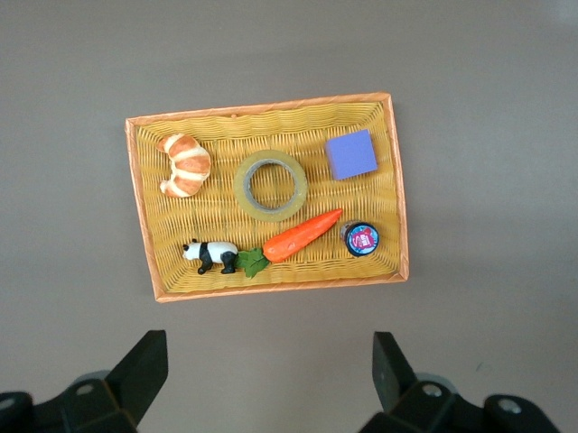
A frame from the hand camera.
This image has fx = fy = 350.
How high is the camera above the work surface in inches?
22.9 inches
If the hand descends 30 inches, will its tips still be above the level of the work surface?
no
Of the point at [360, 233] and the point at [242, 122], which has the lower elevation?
the point at [242, 122]
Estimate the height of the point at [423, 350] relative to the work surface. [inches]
0.0 inches
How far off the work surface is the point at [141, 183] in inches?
2.2 inches
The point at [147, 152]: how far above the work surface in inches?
1.5 inches
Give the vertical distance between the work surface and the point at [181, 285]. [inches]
1.6 inches
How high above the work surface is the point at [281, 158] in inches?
2.0 inches
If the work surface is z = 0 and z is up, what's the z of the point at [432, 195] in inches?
0.0 inches
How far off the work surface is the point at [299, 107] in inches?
2.3 inches
